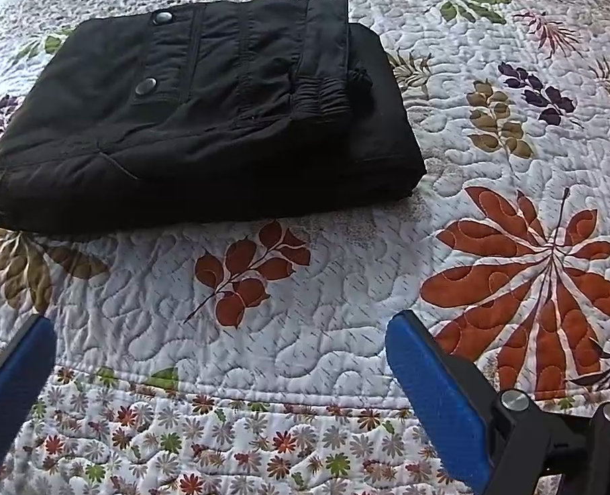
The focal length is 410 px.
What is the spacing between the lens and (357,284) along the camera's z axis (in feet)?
0.874

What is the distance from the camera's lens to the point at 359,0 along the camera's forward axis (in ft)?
1.484

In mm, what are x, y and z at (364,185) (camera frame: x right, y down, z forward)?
(40, -40, 269)

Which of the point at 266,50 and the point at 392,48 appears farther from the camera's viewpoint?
the point at 392,48

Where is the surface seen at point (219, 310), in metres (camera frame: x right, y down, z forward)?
(-0.055, 0.041, 0.263)

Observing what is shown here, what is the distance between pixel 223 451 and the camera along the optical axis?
0.220 m

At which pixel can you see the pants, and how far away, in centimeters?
(201, 117), 25.8 centimeters

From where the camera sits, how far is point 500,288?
255 mm

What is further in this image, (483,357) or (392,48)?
(392,48)

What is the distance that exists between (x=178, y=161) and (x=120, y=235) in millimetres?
97

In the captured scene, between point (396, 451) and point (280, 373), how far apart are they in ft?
0.283

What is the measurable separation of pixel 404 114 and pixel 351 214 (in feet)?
0.266

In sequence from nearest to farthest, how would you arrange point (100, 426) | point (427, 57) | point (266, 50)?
point (100, 426)
point (266, 50)
point (427, 57)

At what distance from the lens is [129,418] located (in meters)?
0.228

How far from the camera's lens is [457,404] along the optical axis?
8.6 centimetres

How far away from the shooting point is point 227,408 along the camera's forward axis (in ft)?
0.766

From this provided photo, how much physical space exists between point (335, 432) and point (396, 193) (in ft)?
0.522

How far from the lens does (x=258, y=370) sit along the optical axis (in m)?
0.243
